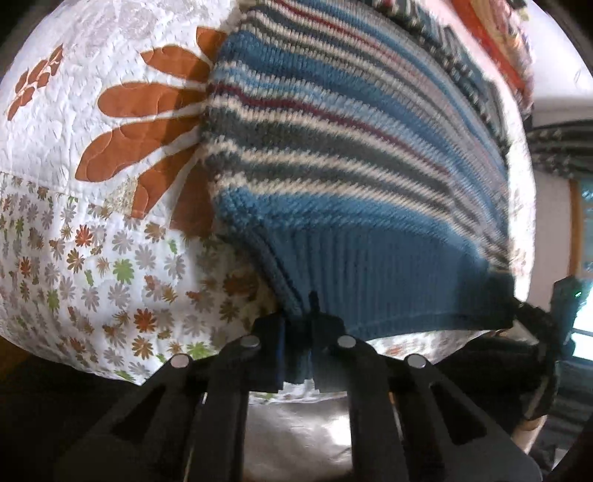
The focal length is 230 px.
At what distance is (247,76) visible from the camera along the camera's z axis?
0.369ft

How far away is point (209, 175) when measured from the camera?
110 mm

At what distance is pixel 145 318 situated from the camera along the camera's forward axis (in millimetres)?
95

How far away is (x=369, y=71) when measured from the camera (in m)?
0.143

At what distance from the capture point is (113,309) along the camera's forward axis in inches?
3.42

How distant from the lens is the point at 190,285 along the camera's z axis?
4.15 inches

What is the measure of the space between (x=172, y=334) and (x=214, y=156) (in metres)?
0.098

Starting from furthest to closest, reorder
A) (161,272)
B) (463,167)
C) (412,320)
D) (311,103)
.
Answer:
(463,167) > (412,320) > (311,103) > (161,272)

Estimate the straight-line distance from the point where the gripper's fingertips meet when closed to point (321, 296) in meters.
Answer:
0.015

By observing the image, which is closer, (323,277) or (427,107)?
(323,277)

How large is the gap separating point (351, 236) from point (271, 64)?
0.128 m

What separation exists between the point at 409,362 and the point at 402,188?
137mm

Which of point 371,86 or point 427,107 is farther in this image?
point 427,107

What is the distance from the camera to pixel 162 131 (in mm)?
94

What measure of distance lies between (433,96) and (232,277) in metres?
0.281

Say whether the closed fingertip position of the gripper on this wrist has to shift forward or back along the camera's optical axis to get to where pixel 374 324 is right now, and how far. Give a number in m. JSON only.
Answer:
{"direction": "forward", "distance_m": 0.025}

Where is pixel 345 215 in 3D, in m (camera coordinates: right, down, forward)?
(0.030, -0.018, 0.143)

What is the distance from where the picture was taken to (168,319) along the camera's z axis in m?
0.100

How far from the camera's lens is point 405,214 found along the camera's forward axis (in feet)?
0.549

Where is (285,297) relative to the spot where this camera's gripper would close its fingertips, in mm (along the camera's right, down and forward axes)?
(-6, -8, -16)

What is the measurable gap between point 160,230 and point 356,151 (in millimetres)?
130

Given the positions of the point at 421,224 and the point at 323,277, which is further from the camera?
the point at 421,224

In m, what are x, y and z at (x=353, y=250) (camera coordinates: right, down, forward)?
(0.036, 0.004, 0.145)

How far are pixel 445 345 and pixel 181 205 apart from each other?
0.298 meters

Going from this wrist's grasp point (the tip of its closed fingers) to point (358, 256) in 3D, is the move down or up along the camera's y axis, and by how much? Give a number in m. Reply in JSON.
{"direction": "up", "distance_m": 0.027}

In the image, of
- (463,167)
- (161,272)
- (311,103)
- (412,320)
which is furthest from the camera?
(463,167)

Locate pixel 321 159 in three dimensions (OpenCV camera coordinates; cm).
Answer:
(1.5, -5.2, 13.3)
